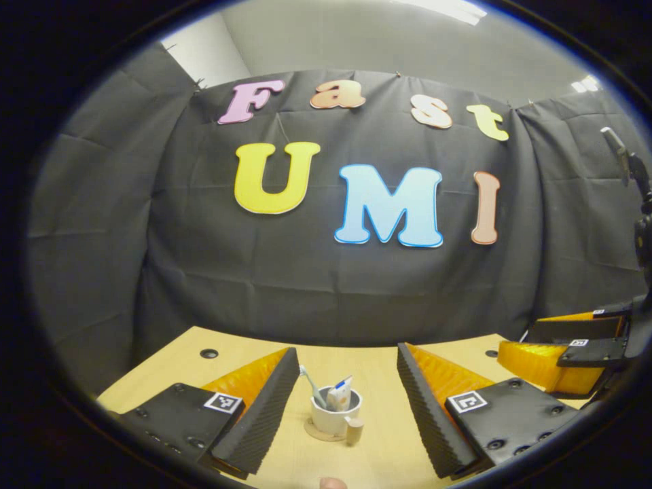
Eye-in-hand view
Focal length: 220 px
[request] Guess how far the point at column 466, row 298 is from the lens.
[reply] around 77.7 cm
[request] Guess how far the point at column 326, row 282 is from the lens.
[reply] around 81.5 cm
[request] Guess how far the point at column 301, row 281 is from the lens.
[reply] around 82.0 cm
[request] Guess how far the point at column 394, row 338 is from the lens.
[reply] around 78.9 cm
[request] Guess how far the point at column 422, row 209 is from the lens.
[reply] around 80.7 cm
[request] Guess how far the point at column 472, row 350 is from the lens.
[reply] around 58.0 cm
